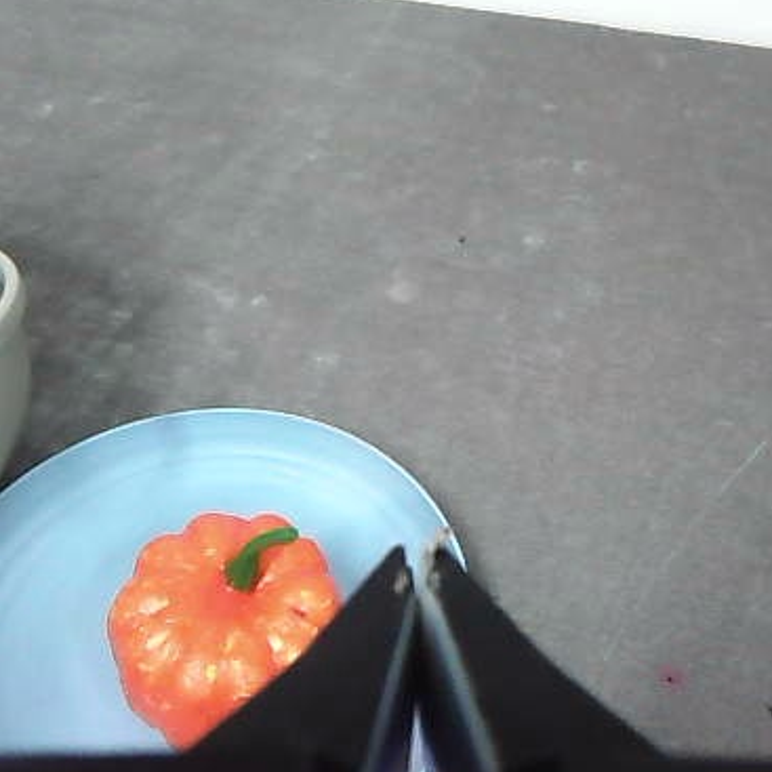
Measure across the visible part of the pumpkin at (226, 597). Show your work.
Real size ≈ 7.2 cm
Opposite edges: (123, 684), (301, 536)
Size in pixels = sqrt((301 - 123)^2 + (684 - 536)^2) = 231 px
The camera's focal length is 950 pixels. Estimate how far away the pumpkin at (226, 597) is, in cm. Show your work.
Depth = focal length * real size / size in pixels = 950 * 7.2 / 231 = 29.6 cm
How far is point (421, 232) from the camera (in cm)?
53.7
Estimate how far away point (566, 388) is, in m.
0.457
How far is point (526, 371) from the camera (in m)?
0.464
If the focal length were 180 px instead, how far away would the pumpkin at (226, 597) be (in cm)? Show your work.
Depth = focal length * real size / size in pixels = 180 * 7.2 / 231 = 5.6 cm
